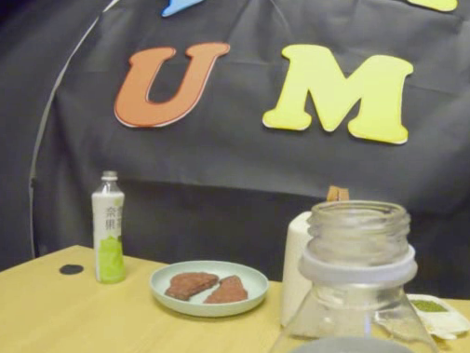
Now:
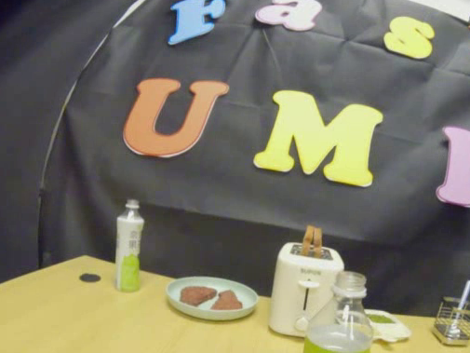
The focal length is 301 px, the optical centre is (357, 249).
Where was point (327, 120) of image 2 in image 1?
[347, 72]
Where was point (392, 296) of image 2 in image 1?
[438, 275]
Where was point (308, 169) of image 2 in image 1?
[329, 125]
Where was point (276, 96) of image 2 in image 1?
[286, 51]
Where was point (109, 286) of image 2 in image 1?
[91, 278]
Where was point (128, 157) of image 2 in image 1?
[120, 133]
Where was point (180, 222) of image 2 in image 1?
[178, 197]
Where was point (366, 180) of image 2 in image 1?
[400, 136]
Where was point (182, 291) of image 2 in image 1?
[173, 280]
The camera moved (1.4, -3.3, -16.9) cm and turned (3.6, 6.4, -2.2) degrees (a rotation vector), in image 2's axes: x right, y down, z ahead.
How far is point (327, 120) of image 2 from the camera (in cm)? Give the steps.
Same point in image 1: (347, 72)
Lens distortion: too large to triangulate
Depth ≈ 83.2 cm
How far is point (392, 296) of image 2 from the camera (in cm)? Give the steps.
Same point in image 1: (438, 275)
Lens distortion: too large to triangulate
Depth ≈ 93.5 cm
